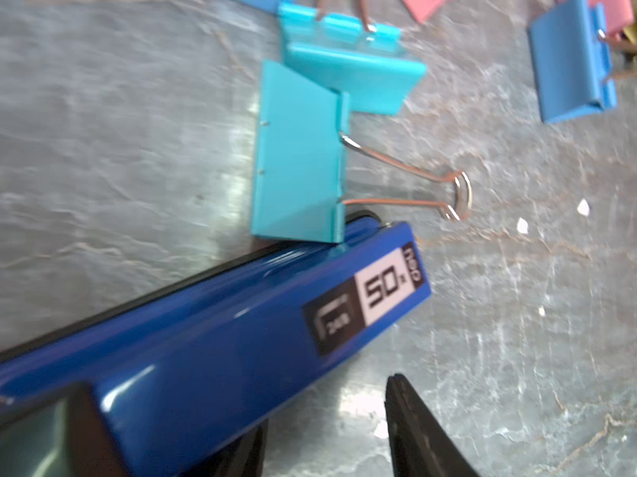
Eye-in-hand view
[request] Not the pixel distance, the real one: how far is the point at (x=454, y=365) from the point at (x=489, y=420)?
[reply] Approximately 33 mm
[request] how about the point at (x=341, y=199), is it farther than 200 mm from the camera
[reply] No
[request] Which lies at a shorter distance from the camera: the point at (x=489, y=420) or the point at (x=590, y=252)?
[reply] The point at (x=489, y=420)
[request] Work out how far the point at (x=568, y=341) is from the camera's viewpoint.
[reply] Approximately 142 mm
[request] What depth would a depth sensor at the camera report for the point at (x=507, y=296)?
[reply] Approximately 132 mm
[request] Estimate how far from the lens the point at (x=454, y=365) is.
[reply] Approximately 123 mm
[request] Report the depth value at the point at (x=613, y=206).
[reply] Approximately 155 mm
